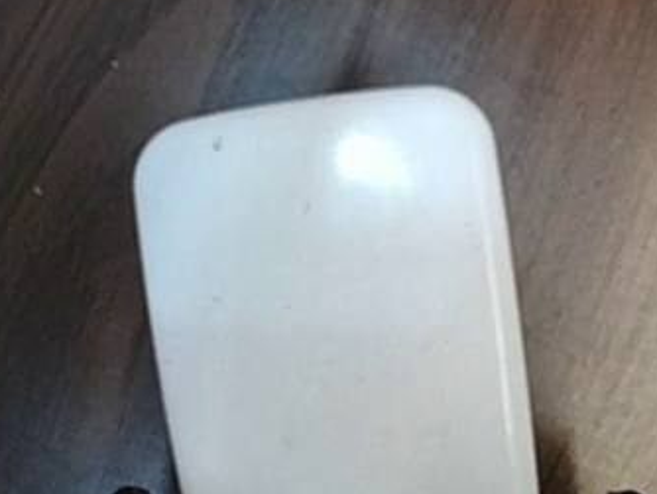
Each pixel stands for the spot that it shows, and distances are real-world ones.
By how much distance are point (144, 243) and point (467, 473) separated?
57mm

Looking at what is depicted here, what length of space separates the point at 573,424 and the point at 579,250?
3.0cm

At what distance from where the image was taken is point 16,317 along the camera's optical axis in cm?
11.3

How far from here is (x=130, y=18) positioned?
11.1cm

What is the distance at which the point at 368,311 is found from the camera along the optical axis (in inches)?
3.60

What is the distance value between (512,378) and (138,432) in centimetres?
6.5

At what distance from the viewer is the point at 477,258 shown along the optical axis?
0.299ft

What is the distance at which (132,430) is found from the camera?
0.368ft

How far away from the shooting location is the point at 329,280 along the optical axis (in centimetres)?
9.2

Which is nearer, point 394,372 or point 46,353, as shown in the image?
point 394,372

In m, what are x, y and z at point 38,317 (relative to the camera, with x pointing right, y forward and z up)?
(-0.053, 0.113, -0.014)

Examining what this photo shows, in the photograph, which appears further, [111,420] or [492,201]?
[111,420]

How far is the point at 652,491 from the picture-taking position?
0.106 meters

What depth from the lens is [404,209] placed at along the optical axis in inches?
3.61

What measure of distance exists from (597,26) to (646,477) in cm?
8.2

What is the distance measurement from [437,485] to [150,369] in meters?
0.052

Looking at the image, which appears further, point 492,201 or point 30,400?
point 30,400

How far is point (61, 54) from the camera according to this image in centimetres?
11.2

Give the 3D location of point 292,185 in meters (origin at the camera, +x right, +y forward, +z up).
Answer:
(-0.005, 0.092, 0.008)

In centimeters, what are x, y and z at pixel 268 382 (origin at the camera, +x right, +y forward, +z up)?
(-0.9, 9.2, -1.9)

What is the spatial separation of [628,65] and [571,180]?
0.024 meters
